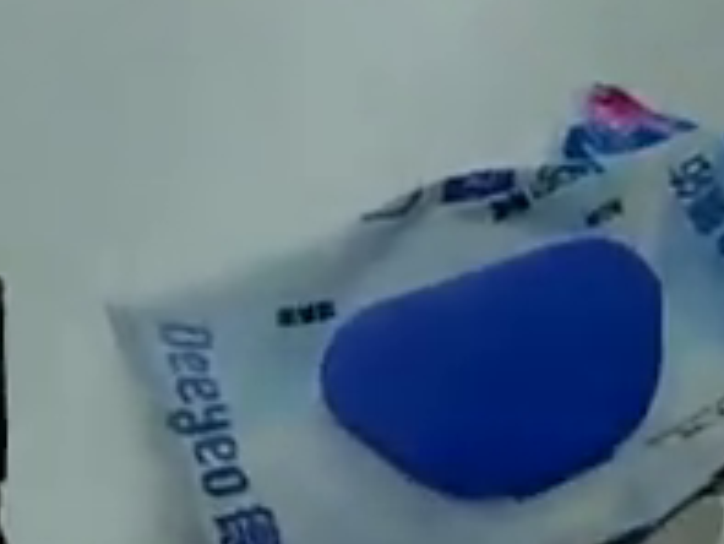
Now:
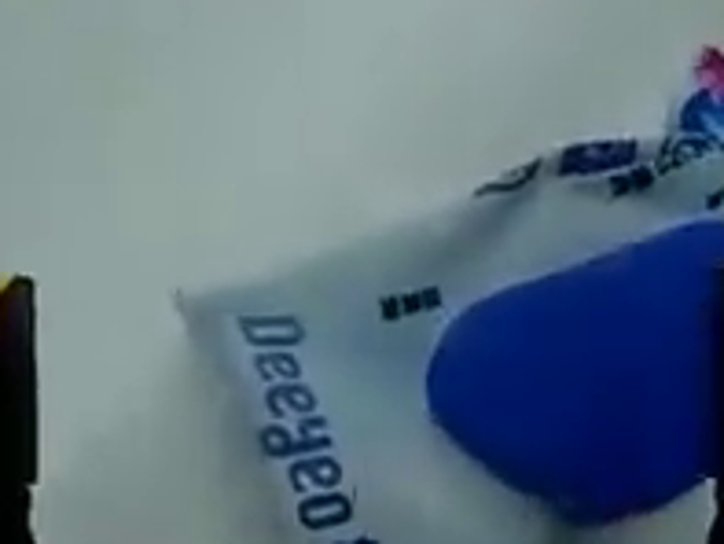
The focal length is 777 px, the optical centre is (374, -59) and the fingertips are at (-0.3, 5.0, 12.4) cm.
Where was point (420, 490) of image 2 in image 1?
[312, 470]
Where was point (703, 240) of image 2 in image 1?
[583, 255]
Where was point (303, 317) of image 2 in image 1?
[211, 324]
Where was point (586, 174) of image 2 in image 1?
[467, 201]
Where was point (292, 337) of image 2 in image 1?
[202, 341]
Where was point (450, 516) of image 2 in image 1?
[339, 493]
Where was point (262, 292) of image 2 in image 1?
[180, 302]
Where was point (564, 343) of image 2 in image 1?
[441, 345]
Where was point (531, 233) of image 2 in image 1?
[415, 252]
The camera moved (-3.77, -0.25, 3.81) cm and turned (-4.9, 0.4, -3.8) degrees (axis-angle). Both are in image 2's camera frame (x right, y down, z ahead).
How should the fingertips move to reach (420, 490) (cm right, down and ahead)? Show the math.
Same point in image 1: (312, 470)
Lens distortion: too large to triangulate
Estimated depth ≈ 14.9 cm
Right of the camera ≈ 1.1 cm
Down from the camera ≈ 12.9 cm
Offset = (right, down, depth) - fingertips = (1.1, 12.9, 14.9) - (-0.3, 5.0, 12.4) = (1.4, 7.9, 2.5) cm
Between the fingers? no
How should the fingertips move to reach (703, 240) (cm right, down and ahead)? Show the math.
Same point in image 1: (583, 255)
Lens distortion: too large to triangulate
Estimated depth ≈ 20.1 cm
Right of the camera ≈ 9.7 cm
Down from the camera ≈ 8.8 cm
Offset = (right, down, depth) - fingertips = (9.7, 8.8, 20.1) - (-0.3, 5.0, 12.4) = (10.0, 3.8, 7.7) cm
Between the fingers? no
